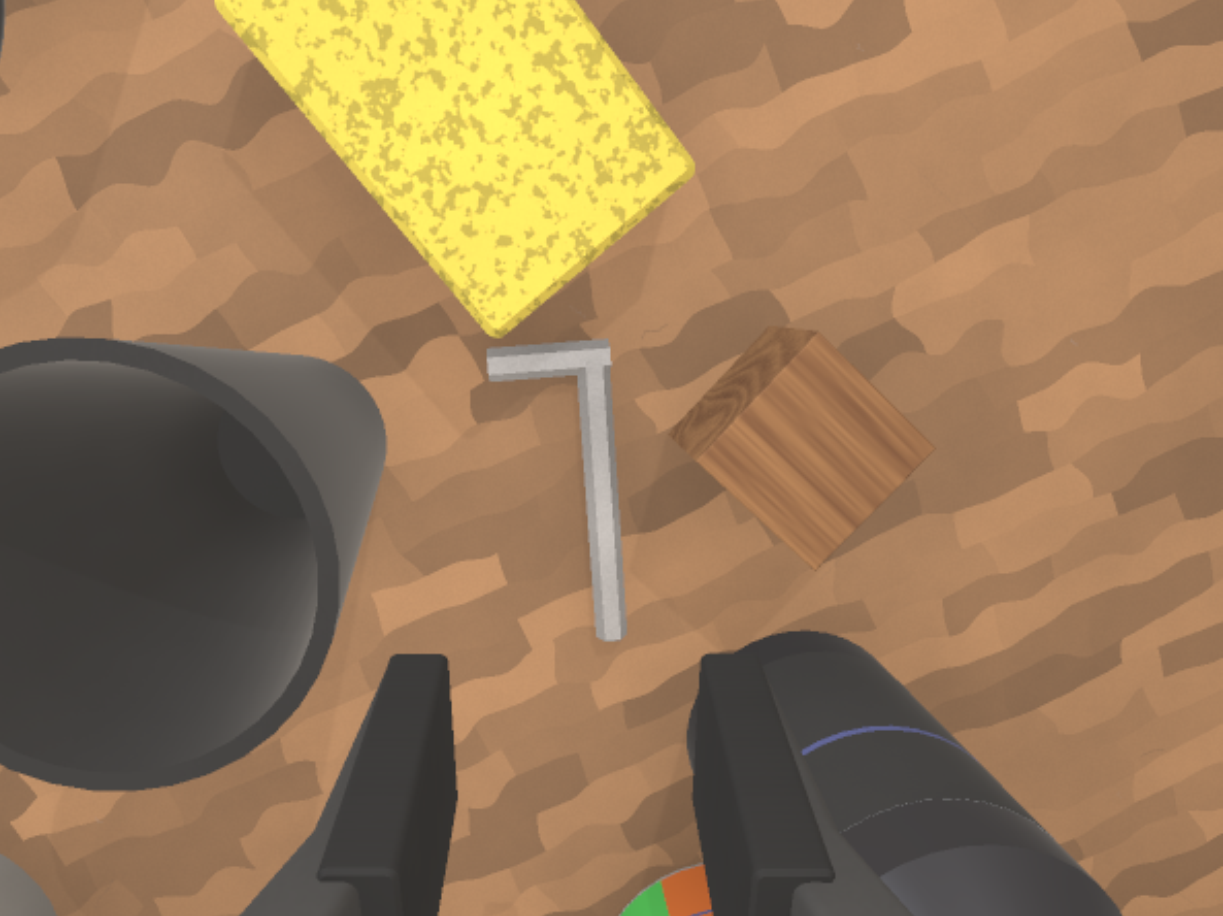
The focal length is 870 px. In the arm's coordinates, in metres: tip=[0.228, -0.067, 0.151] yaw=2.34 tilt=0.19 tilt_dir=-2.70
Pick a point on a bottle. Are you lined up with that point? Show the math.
Bottle: pixel (935, 818)
Where the gripper would land: (546, 517)
Gap right in the image ≈ 0.068 m
Gap up in the image ≈ -0.035 m
Image right, in the arm's axes = (cos(yaw), sin(yaw)) = (cos(2.34), sin(2.34)) = (-0.696, 0.718)
Image up, in the arm's axes = (-sin(yaw), cos(yaw)) = (-0.718, -0.696)
Move = gap right * image right + gap up * image up = 0.068 * (-0.696, 0.718) + (-0.035) * (-0.718, -0.696) = (-0.022, 0.073) m
Goal = tip + move = (0.228, -0.067) + (-0.022, 0.073) = (0.206, 0.006) m
Distance to move = sqrt((-0.022)^2 + 0.073^2) = 0.076 m
Lined up (within 0.02 m)? 0.076 >= 0.02, so no
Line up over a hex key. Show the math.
Hex key: pixel (597, 459)
Where the gripper would land: (546, 517)
Gap right in the image ≈ 0.013 m
Gap up in the image ≈ 0.018 m
Image right, in the arm's axes = (cos(yaw), sin(yaw)) = (cos(2.34), sin(2.34)) = (-0.696, 0.718)
Image up, in the arm's axes = (-sin(yaw), cos(yaw)) = (-0.718, -0.696)
Move = gap right * image right + gap up * image up = 0.013 * (-0.696, 0.718) + 0.018 * (-0.718, -0.696) = (-0.022, -0.003) m
Goal = tip + move = (0.228, -0.067) + (-0.022, -0.003) = (0.206, -0.070) m
Distance to move = sqrt((-0.022)^2 + (-0.003)^2) = 0.022 m
Lined up already (within 0.02 m)? 0.022 >= 0.02, so no
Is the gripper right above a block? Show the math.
Block: pixel (801, 440)
Where the gripper would land: (546, 517)
Gap right in the image ≈ 0.056 m
Gap up in the image ≈ 0.026 m
Image right, in the arm's axes = (cos(yaw), sin(yaw)) = (cos(2.34), sin(2.34)) = (-0.696, 0.718)
Image up, in the arm's axes = (-sin(yaw), cos(yaw)) = (-0.718, -0.696)
Move = gap right * image right + gap up * image up = 0.056 * (-0.696, 0.718) + 0.026 * (-0.718, -0.696) = (-0.058, 0.022) m
Goal = tip + move = (0.228, -0.067) + (-0.058, 0.022) = (0.170, -0.045) m
Distance to move = sqrt((-0.058)^2 + 0.022^2) = 0.062 m
Lined up (within 0.02 m)? 0.062 >= 0.02, so no
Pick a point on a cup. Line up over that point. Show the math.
Cup: pixel (128, 551)
Where the gripper would land: (546, 517)
Gap right in the image ≈ -0.086 m
Gap up in the image ≈ 0.009 m, after correcting for the viewing angle (in raw pixels, the point is below the landing spot)
Image right, in the arm's axes = (cos(yaw), sin(yaw)) = (cos(2.34), sin(2.34)) = (-0.696, 0.718)
Image up, in the arm's axes = (-sin(yaw), cos(yaw)) = (-0.718, -0.696)
Move = gap right * image right + gap up * image up = -0.086 * (-0.696, 0.718) + 0.009 * (-0.718, -0.696) = (0.053, -0.068) m
Goal = tip + move = (0.228, -0.067) + (0.053, -0.068) = (0.281, -0.135) m
Distance to move = sqrt(0.053^2 + (-0.068)^2) = 0.086 m
Lined up already (within 0.02 m)? 0.086 >= 0.02, so no
